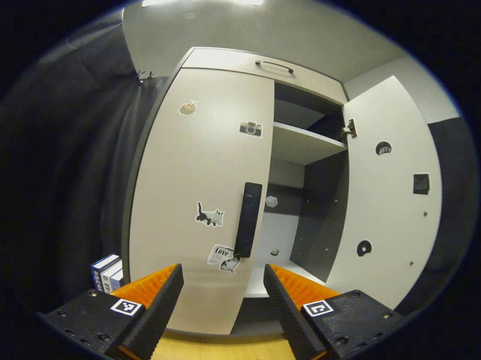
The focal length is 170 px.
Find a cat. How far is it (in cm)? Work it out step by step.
Position in the image: (210, 217)
Edge pixels: (198, 211), (222, 221)
Span in pixels = sqrt((222 - 198)^2 + (221 - 211)^2) = 26 px
Physical span ≈ 4.9 cm
Distance from the camera = focal length * physical span / span in pixels = 170 * 4.9 / 26 = 32.0 cm
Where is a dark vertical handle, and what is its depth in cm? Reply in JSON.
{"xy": [252, 187], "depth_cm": 27.5}
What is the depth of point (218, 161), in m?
0.307
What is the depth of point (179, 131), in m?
0.303
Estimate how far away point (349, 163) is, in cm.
35.8
